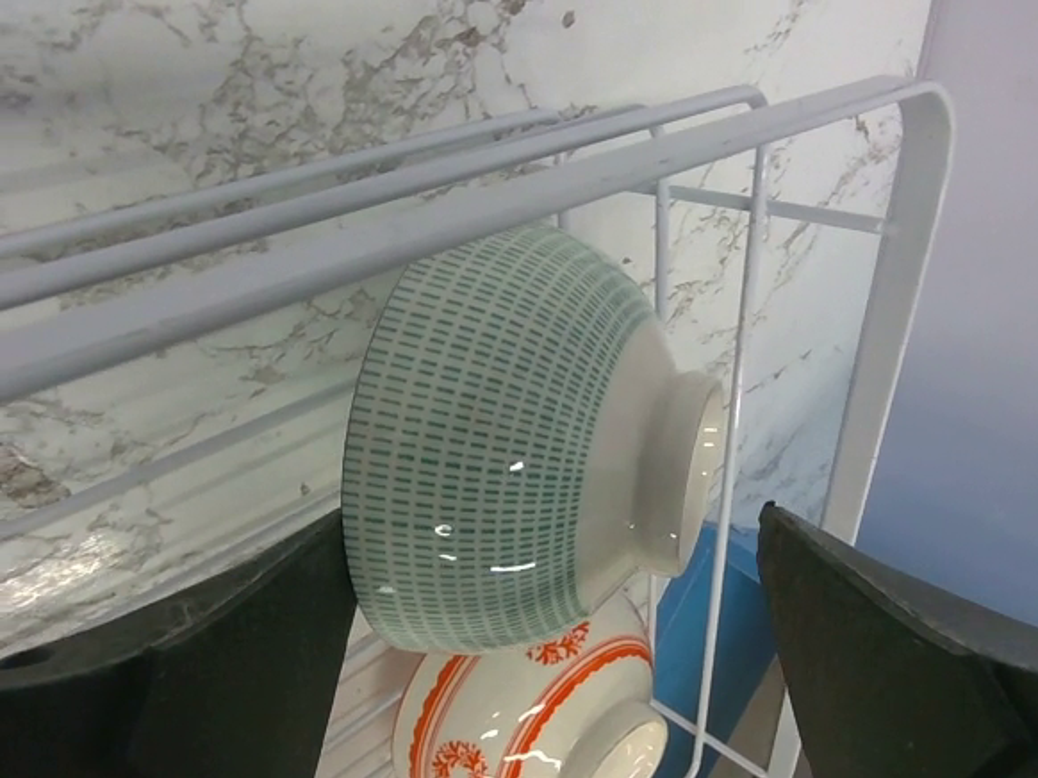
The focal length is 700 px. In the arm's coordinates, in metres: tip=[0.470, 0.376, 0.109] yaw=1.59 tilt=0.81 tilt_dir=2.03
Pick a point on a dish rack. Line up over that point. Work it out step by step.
Dish rack: pixel (84, 339)
Going straight down, the gripper lands at: (558, 527)
Offset right in the picture ~ -0.073 m
Offset up in the picture ~ 0.073 m
Picture right, in the arm's axes = (cos(yaw), sin(yaw)) = (cos(1.59), sin(1.59)) = (-0.019, 1.000)
Picture up, in the arm's axes = (-sin(yaw), cos(yaw)) = (-1.000, -0.019)
Move = offset right * picture right + offset up * picture up = -0.073 * (-0.019, 1.000) + 0.073 * (-1.000, -0.019) = (-0.072, -0.074) m
Target = tip + move = (0.470, 0.376) + (-0.072, -0.074) = (0.398, 0.302) m
Distance to move = sqrt((-0.072)**2 + (-0.074)**2) = 0.103 m
Lined up before the move (within 0.02 m)? 0.103 >= 0.02, so no
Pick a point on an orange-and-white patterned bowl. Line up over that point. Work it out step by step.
Orange-and-white patterned bowl: pixel (521, 739)
Going straight down, the gripper lands at: (558, 527)
Offset right in the picture ~ 0.005 m, ignoring height (the point only appears left of the landing spot because of the viewpoint)
Offset up in the picture ~ -0.105 m
Picture right, in the arm's axes = (cos(yaw), sin(yaw)) = (cos(1.59), sin(1.59)) = (-0.019, 1.000)
Picture up, in the arm's axes = (-sin(yaw), cos(yaw)) = (-1.000, -0.019)
Move = offset right * picture right + offset up * picture up = 0.005 * (-0.019, 1.000) + (-0.105) * (-1.000, -0.019) = (0.105, 0.007) m
Target = tip + move = (0.470, 0.376) + (0.105, 0.007) = (0.575, 0.383) m
Distance to move = sqrt(0.105**2 + 0.007**2) = 0.105 m
Lined up before the move (within 0.02 m)? 0.105 >= 0.02, so no
